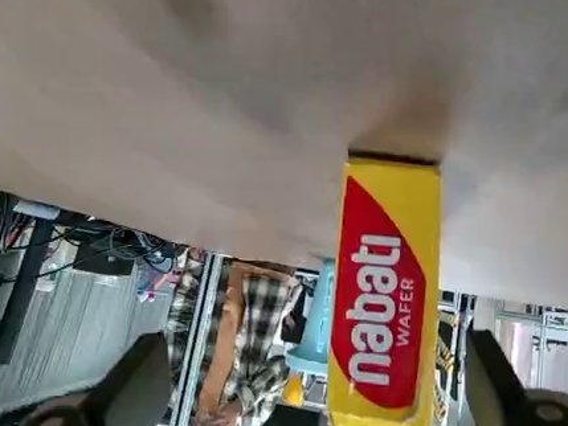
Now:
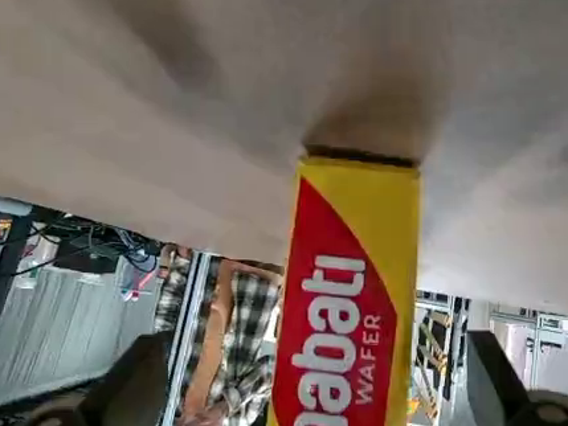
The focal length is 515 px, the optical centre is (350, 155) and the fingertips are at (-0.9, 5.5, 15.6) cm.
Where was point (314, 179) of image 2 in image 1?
[357, 175]
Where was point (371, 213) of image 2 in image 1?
[403, 201]
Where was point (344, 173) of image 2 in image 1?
[381, 171]
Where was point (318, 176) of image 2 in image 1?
[360, 173]
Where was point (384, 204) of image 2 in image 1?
[413, 194]
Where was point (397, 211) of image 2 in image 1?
[425, 198]
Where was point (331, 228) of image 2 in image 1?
[373, 213]
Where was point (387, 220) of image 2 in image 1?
[416, 206]
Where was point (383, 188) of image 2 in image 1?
[412, 182]
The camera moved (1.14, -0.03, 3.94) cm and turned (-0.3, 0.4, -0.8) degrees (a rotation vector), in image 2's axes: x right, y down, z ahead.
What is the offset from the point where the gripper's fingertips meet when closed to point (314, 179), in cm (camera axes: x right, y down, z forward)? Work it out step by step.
Match in image 1: (357, 175)
Lens distortion: small
With the camera's turn undone = (357, 175) rotated by (0.3, -0.4, 0.8) degrees = (353, 172)
Disparity in x = 353 - 314 = 39 px
Pixels from centre = 353 - 350 = 3 px
Depth = (focal length * move right - pixels from centre * move ahead) / disparity = (515 * 1.14 - 3 * 3.94) / 39 = (587.1 - 11.82) / 39 = 575.28 / 39 = 14.8 cm
Right of the camera = (x - centre x) * depth / focal length = (314 - 350) * 14.8 / 515 = -1.0 cm
Down from the camera = (y - centre y) * depth / focal length = (179 - 155) * 14.8 / 515 = 0.7 cm
From the fingertips = (right, down, depth) - fingertips = (-1.0, 0.7, 14.8) - (-0.9, 5.5, 15.6) = (-0.1, -4.8, -0.8) cm
Between the fingers? no
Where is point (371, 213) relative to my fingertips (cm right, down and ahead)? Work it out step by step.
Match in image 1: (403, 201)
Lens distortion: small
With the camera's turn undone = (403, 201) rotated by (0.3, -0.4, 0.8) degrees = (399, 199)
Disparity in x = 399 - 371 = 28 px
Pixels from centre = 399 - 350 = 49 px
Depth = (focal length * move right - pixels from centre * move ahead) / disparity = (515 * 1.14 - 49 * 3.94) / 28 = (587.1 - 193.06) / 28 = 394.04 / 28 = 14.1 cm
Right of the camera = (x - centre x) * depth / focal length = (371 - 350) * 14.1 / 515 = 0.6 cm
Down from the camera = (y - centre y) * depth / focal length = (213 - 155) * 14.1 / 515 = 1.6 cm
From the fingertips = (right, down, depth) - fingertips = (0.6, 1.6, 14.1) - (-0.9, 5.5, 15.6) = (1.5, -3.9, -1.5) cm
Between the fingers? no
